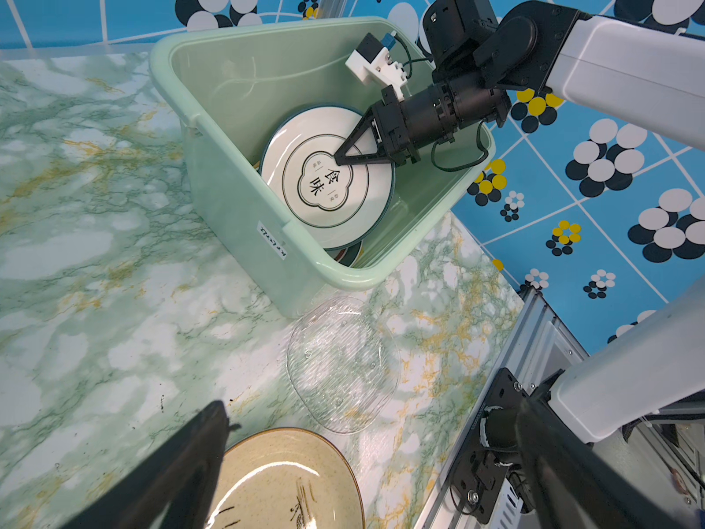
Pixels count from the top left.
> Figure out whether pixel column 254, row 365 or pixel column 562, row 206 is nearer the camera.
Pixel column 254, row 365
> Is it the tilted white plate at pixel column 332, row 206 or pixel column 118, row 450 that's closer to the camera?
Pixel column 118, row 450
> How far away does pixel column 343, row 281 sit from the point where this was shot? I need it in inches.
8.7 in
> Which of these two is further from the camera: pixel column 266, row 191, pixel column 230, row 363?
Pixel column 230, row 363
